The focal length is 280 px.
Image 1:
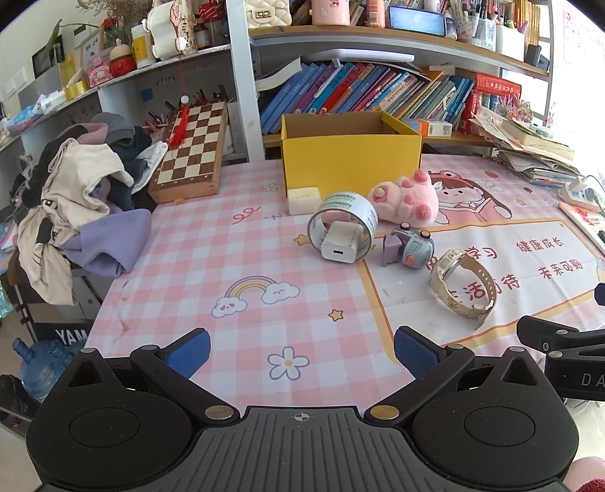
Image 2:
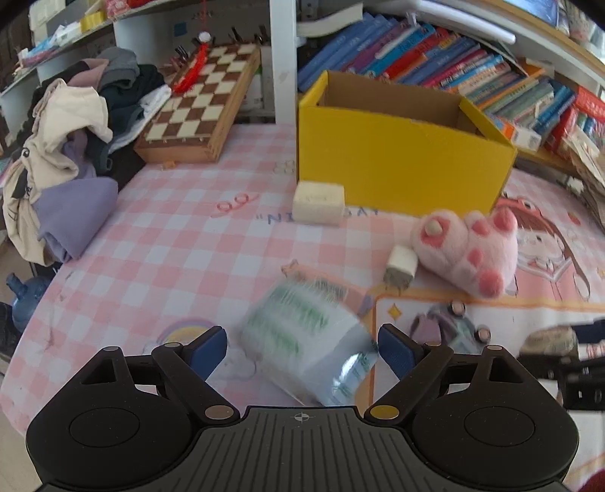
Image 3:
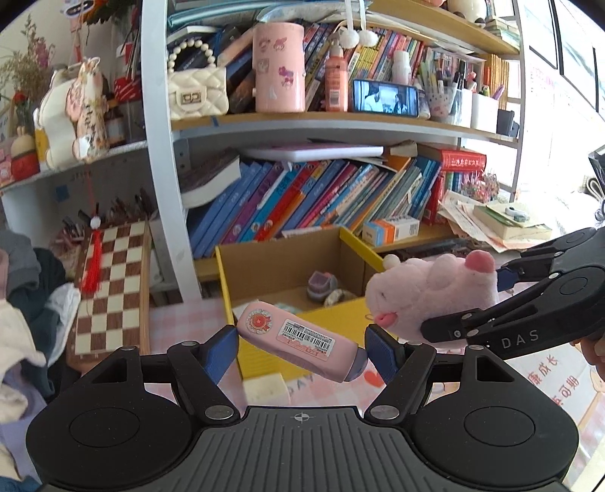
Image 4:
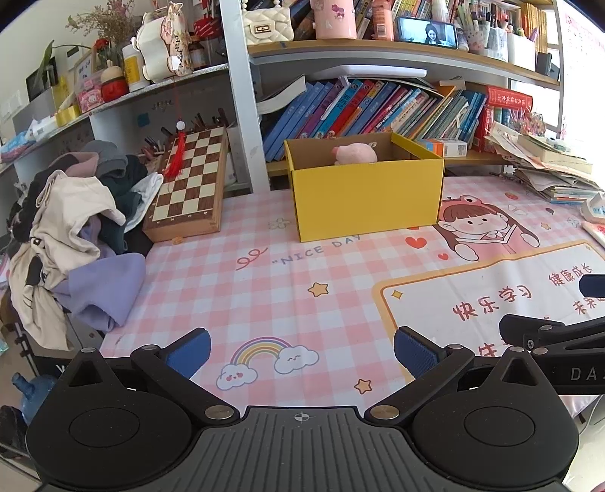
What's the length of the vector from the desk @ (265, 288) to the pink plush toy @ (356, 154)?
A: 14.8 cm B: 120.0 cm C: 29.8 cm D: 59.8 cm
C
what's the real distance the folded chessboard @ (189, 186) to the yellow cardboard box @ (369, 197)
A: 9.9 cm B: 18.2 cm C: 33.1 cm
C
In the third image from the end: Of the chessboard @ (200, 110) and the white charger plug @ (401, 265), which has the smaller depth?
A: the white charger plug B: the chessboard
A
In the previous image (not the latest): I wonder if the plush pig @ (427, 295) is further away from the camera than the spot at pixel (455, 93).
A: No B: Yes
A
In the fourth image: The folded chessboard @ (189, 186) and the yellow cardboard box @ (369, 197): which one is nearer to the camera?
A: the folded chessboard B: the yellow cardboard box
B
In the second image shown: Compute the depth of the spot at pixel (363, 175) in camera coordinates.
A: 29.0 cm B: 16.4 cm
A
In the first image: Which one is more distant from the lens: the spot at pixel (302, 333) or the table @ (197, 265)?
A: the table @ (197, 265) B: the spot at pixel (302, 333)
A
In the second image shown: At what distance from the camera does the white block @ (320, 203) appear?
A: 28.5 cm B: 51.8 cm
A
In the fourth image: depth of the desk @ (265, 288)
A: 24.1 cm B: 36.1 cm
B
